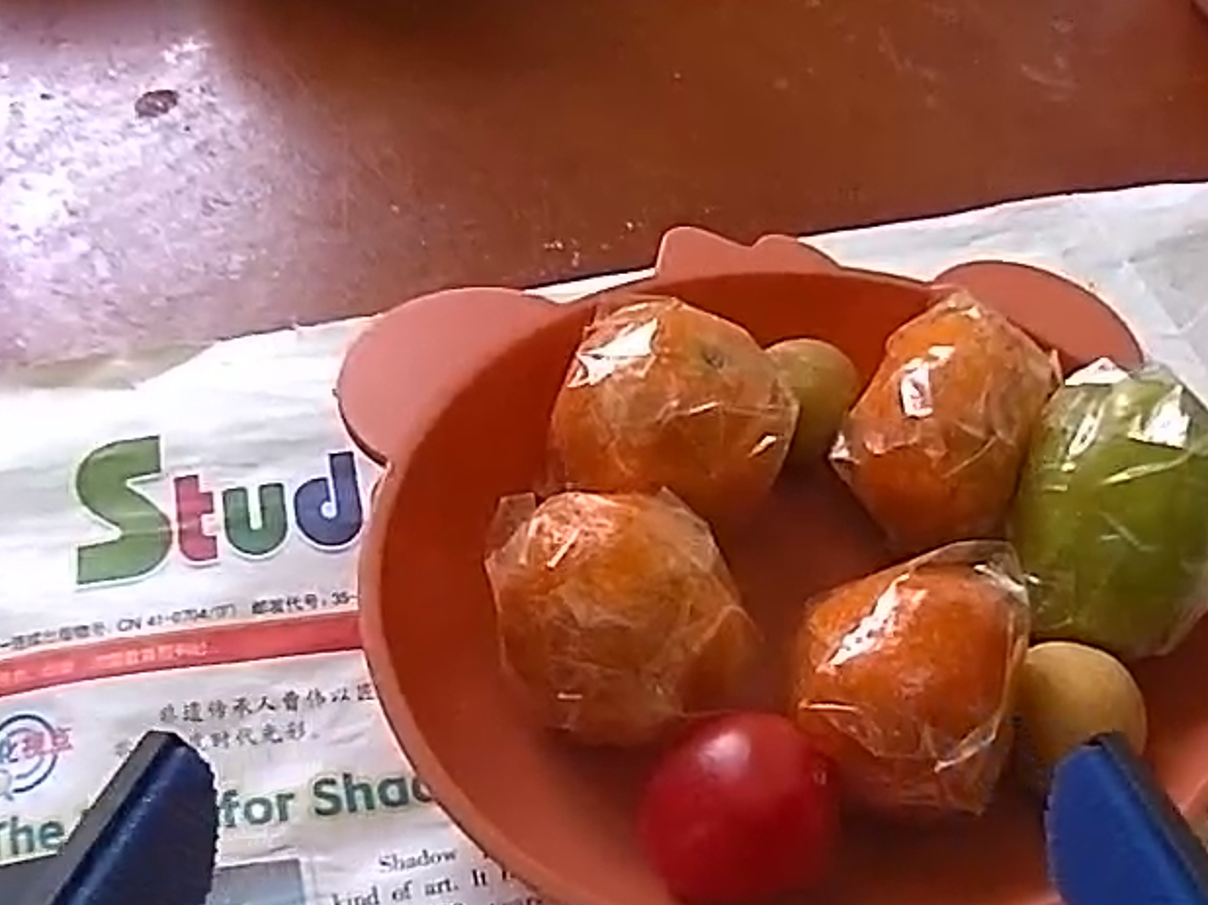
Trimming the picture strip by strip from its bottom, does the green fruit @ (1121, 517) survive longer than the red tomato @ (741, 800)?
Answer:
yes
Counting items across the picture from one side, which side, right or left, should you count from for the red tomato @ (741, 800) to be counted after the green fruit @ (1121, 517)?
Answer:
right
In a horizontally flipped copy of this photo, which side would the green fruit @ (1121, 517) be on compared with the red tomato @ (741, 800), right or left?
Answer:
left
